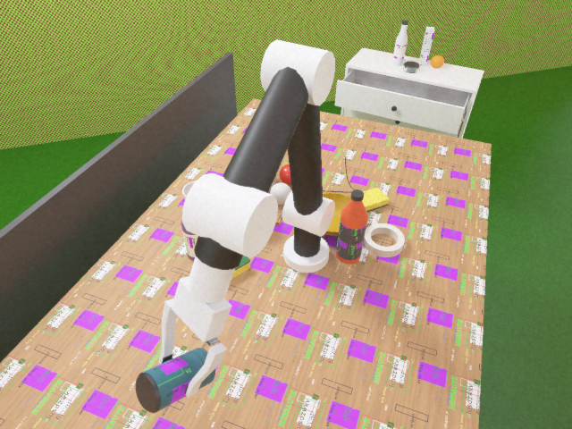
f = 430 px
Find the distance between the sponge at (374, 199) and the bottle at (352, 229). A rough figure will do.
roughly 28 cm
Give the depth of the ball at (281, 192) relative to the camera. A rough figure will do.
roughly 129 cm
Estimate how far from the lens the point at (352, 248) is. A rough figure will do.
roughly 111 cm
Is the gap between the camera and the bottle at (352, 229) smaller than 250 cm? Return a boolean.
true
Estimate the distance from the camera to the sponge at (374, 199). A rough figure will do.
roughly 131 cm
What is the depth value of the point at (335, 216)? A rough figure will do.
roughly 129 cm
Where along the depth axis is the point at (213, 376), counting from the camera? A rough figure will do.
roughly 76 cm
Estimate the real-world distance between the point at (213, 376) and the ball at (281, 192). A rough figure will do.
roughly 64 cm
